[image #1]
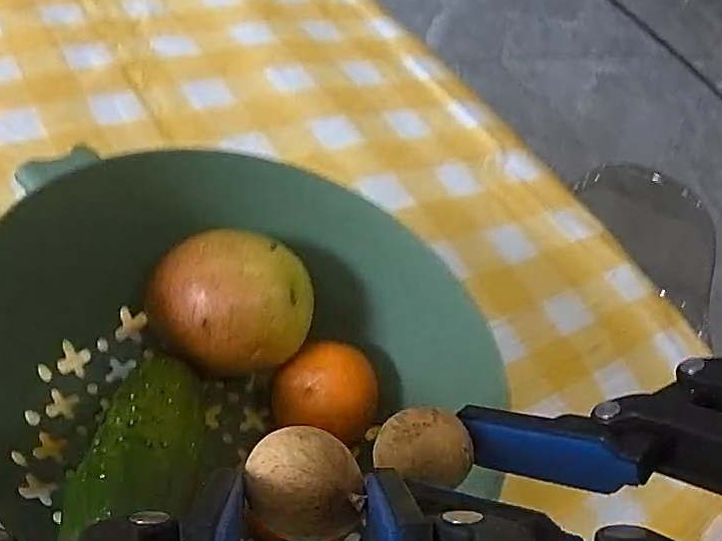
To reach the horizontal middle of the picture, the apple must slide right.
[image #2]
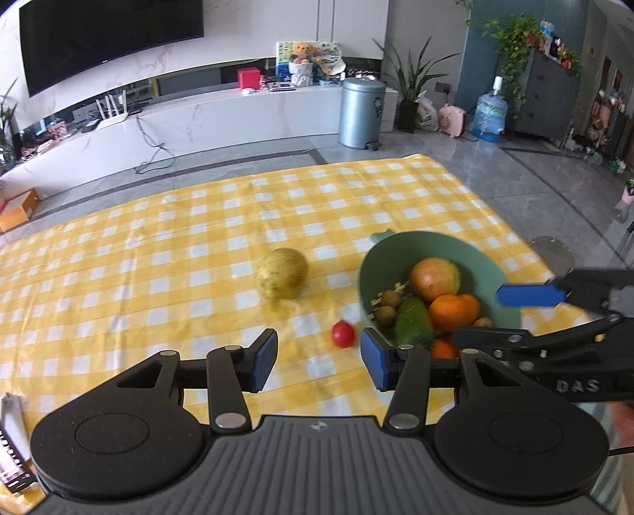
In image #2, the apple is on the right.
